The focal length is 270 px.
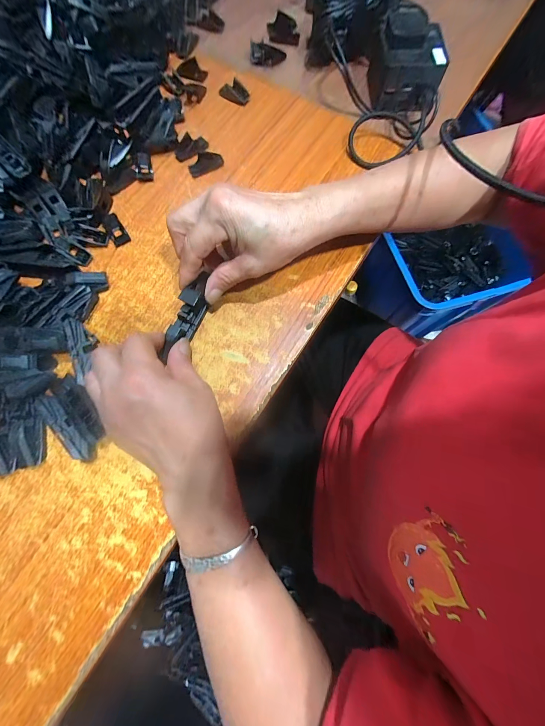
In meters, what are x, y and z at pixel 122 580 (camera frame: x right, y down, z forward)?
(-0.120, 0.174, 0.215)

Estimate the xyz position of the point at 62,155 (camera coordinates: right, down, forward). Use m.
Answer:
(-0.246, -0.243, 0.315)

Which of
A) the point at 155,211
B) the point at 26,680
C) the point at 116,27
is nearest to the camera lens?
the point at 26,680

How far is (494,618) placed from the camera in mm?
136

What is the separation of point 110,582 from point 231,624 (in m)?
0.112

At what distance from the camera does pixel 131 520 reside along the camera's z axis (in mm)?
227

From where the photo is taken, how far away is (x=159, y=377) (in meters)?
0.191

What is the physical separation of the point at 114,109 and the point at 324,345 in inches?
16.86

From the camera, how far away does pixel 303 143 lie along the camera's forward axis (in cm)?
32.8

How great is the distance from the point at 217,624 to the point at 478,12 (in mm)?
849

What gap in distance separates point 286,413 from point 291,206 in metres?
0.326

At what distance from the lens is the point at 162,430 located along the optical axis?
0.184 m

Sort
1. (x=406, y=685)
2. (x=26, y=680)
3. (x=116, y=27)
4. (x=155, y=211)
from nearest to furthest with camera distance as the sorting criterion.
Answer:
(x=406, y=685) < (x=26, y=680) < (x=155, y=211) < (x=116, y=27)

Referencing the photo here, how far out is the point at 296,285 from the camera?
11.08 inches

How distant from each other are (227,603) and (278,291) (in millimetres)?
257

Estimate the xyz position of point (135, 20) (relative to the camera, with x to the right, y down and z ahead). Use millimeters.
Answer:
(-177, -445, 349)

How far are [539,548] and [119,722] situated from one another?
0.711 meters

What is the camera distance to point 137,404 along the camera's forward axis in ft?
0.596

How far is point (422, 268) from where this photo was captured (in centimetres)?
79.1

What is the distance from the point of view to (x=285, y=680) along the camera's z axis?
171mm

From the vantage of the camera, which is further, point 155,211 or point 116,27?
point 116,27

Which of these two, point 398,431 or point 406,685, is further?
point 398,431

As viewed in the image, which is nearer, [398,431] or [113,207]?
[398,431]
